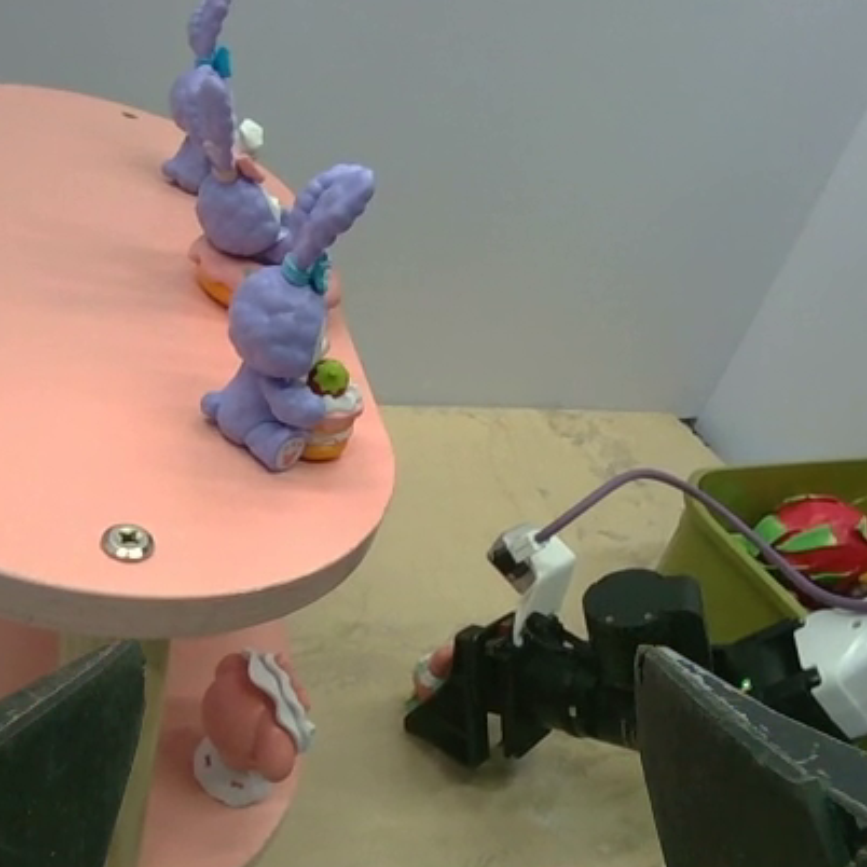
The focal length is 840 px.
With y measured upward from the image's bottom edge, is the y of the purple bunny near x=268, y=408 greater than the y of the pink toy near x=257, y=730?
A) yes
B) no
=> A)
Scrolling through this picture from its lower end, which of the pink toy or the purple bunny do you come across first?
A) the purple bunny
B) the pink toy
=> B)
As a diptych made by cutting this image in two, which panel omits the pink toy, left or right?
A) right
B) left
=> A)
